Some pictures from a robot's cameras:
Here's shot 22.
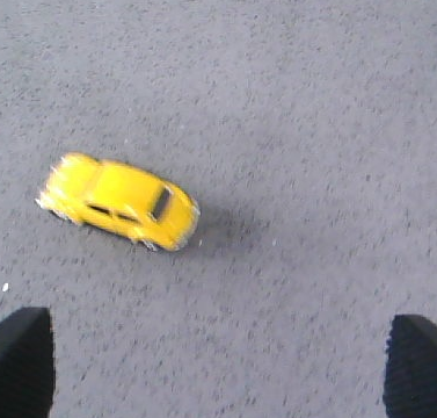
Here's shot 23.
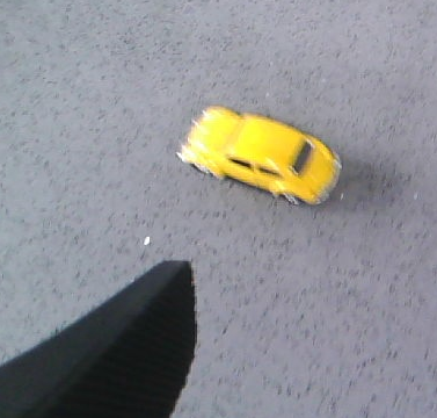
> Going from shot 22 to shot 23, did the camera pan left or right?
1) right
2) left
2
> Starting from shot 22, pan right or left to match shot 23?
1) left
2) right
1
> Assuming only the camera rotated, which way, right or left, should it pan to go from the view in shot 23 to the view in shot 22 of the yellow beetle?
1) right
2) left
1
